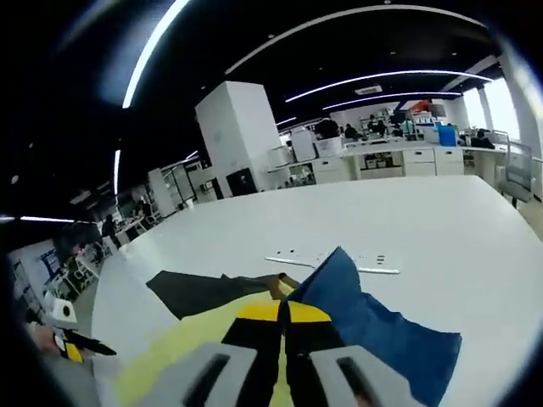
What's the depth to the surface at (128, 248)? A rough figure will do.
0.9 m
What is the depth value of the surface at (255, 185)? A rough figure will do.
2.6 m
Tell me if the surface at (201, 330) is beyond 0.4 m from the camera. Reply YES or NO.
NO
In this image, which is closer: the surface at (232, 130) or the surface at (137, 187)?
the surface at (232, 130)
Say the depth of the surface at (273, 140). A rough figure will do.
2.9 m
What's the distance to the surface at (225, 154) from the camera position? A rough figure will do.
2.8 m
